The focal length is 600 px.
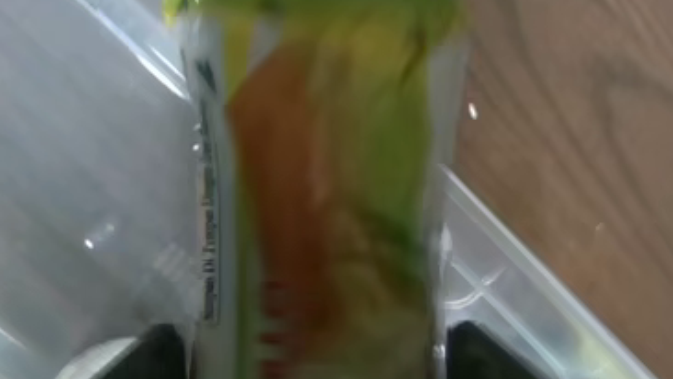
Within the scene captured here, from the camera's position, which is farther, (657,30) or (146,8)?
(657,30)

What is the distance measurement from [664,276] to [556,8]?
0.153 metres

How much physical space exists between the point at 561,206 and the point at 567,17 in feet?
0.315

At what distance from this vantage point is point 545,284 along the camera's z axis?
29.4 centimetres

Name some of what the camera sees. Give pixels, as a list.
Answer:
- wrapper (315, 179)

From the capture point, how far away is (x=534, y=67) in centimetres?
29.3

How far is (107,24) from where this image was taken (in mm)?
212

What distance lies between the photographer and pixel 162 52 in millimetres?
221

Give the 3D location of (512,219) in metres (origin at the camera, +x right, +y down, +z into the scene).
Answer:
(0.082, 0.014, 0.287)

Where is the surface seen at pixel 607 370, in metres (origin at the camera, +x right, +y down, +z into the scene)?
(0.134, 0.089, 0.310)

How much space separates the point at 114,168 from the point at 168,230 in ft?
0.098

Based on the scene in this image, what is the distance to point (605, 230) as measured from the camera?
0.311m

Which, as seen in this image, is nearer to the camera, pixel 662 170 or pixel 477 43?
pixel 477 43

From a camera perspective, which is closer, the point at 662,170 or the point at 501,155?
the point at 501,155

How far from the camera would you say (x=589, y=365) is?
1.002 ft

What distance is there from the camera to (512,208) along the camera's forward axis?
0.287 metres

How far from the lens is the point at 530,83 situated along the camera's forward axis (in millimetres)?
292
